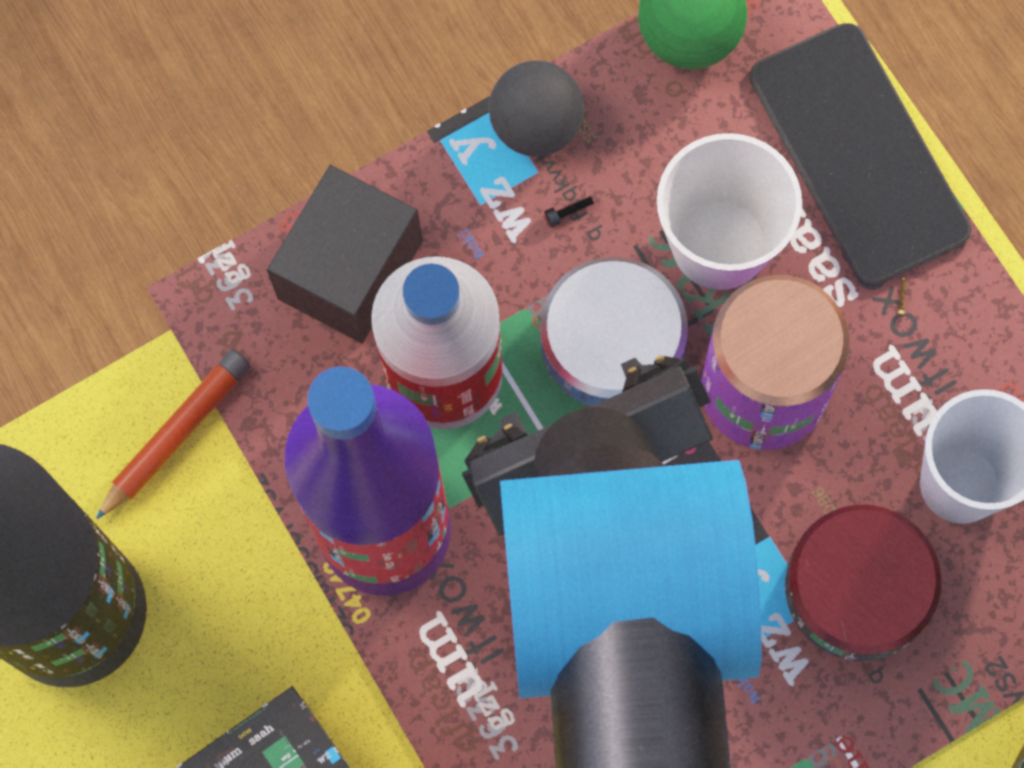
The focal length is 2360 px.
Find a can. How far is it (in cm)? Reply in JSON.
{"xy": [608, 325], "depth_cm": 135.5}
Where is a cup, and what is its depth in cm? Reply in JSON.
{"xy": [974, 456], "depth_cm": 136.4}
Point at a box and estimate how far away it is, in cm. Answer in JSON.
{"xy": [344, 252], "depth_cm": 134.4}
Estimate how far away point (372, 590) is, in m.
1.337
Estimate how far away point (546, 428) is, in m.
1.170
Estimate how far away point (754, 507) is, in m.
1.362
